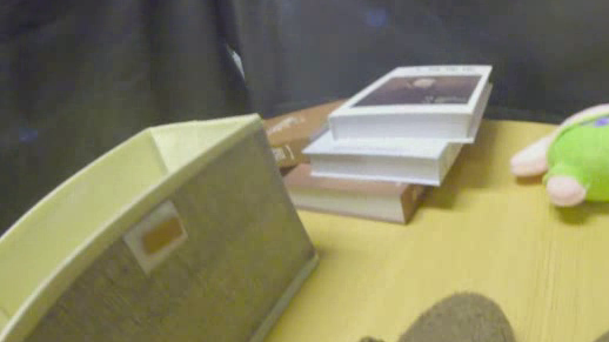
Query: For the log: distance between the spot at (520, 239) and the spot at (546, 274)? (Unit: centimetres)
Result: About 5.8 centimetres, straight-line.
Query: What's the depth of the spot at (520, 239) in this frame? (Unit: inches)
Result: The spot at (520, 239) sits about 12.8 inches away.
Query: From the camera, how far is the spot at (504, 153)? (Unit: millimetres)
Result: Maybe 495 millimetres.
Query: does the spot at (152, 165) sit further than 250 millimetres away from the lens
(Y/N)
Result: Y
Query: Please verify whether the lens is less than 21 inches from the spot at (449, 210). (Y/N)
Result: Y
